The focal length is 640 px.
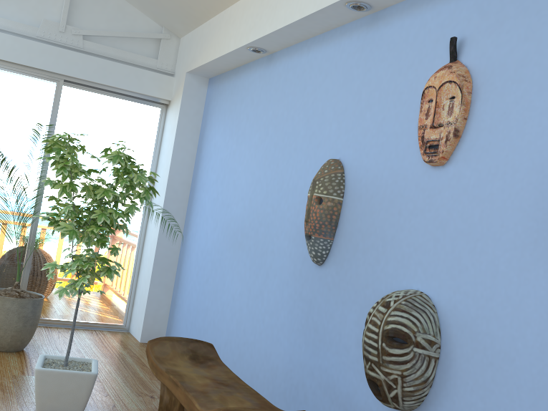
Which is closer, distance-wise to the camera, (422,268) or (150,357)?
(422,268)

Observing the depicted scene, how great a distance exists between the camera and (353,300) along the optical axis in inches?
112

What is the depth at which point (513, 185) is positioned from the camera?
2111 mm

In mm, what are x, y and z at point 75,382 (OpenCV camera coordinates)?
(-972, 869, 3138)

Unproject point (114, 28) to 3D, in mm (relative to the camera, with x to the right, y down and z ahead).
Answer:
(-1324, -1465, 5288)

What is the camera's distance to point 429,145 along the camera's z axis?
8.17 feet

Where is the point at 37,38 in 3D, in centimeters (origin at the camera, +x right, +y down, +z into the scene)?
(-184, -130, 496)

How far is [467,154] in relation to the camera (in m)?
2.34

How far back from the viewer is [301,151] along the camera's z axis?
3546 millimetres

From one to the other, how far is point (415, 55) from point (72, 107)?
132 inches

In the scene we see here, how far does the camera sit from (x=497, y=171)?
2.19 m

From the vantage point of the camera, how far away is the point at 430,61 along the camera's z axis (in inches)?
103

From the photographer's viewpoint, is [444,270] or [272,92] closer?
[444,270]

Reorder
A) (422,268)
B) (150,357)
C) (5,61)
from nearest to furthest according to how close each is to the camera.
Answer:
(422,268) → (150,357) → (5,61)

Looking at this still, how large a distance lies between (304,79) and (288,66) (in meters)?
0.28

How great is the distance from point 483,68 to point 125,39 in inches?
146

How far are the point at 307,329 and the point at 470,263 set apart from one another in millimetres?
1151

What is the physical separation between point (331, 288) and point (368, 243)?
0.35 metres

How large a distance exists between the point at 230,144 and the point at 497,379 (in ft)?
9.49

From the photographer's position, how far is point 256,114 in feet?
13.8

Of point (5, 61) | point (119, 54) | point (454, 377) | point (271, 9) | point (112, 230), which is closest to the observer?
point (454, 377)

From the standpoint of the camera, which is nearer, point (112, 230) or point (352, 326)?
point (352, 326)

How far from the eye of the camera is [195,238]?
4.91 metres
